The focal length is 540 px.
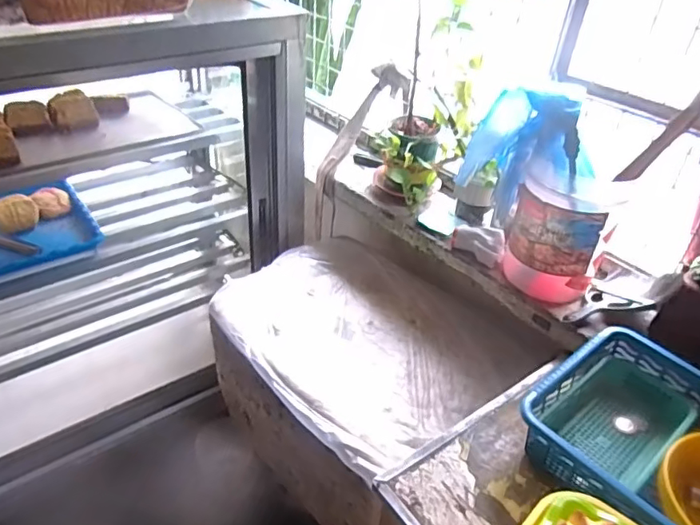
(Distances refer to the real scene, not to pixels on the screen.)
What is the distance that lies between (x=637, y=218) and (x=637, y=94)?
20.2 centimetres

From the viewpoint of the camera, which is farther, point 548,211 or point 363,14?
point 363,14

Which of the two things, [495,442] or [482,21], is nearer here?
[495,442]

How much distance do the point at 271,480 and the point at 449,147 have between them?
2.879 ft

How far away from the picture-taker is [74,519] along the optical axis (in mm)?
1266

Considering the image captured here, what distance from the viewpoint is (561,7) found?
0.844m

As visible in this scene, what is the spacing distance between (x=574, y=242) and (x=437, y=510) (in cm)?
42.5

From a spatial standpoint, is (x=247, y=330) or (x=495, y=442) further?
(x=247, y=330)

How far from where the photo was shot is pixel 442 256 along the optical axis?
1.006 metres

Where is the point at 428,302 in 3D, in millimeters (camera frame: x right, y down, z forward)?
(157, 80, 1088)

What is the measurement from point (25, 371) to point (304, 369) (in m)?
0.766

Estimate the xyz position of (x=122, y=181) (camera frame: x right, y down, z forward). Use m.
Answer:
(-0.606, -0.215, 1.445)

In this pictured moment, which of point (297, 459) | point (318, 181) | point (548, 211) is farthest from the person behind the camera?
point (318, 181)

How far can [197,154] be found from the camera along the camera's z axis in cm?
152.0

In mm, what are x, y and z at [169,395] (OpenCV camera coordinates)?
(-456, 334, 1371)

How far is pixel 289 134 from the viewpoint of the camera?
3.645 feet

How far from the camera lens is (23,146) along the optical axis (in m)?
1.085

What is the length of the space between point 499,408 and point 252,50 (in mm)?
732

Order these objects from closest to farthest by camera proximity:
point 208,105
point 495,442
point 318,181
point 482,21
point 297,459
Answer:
point 495,442 → point 482,21 → point 297,459 → point 318,181 → point 208,105

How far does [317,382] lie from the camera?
3.027ft

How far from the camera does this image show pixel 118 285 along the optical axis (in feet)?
4.809

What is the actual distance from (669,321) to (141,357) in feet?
4.262

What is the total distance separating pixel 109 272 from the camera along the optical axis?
4.741 ft
